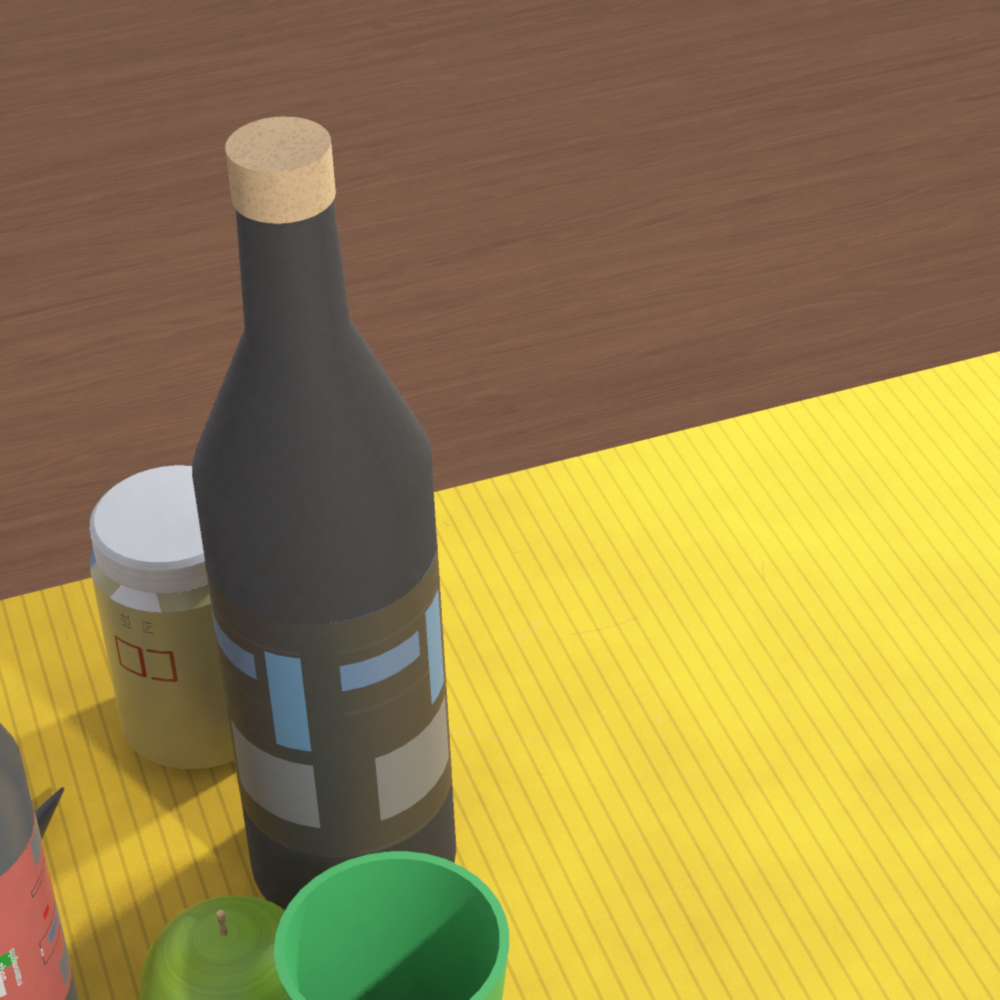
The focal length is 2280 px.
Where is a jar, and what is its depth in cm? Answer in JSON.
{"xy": [159, 620], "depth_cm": 81.8}
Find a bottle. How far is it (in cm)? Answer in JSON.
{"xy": [319, 547], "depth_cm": 69.6}
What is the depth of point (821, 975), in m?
0.792
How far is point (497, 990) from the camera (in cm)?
68.0
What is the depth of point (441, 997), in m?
0.742
